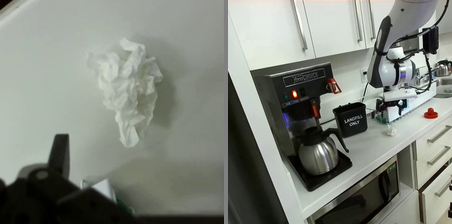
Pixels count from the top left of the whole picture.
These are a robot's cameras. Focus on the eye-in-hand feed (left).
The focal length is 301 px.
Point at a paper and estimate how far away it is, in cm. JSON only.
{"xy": [130, 86], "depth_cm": 23.5}
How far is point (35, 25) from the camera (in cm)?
22.4
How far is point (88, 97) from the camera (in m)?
0.263
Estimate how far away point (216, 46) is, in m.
0.246
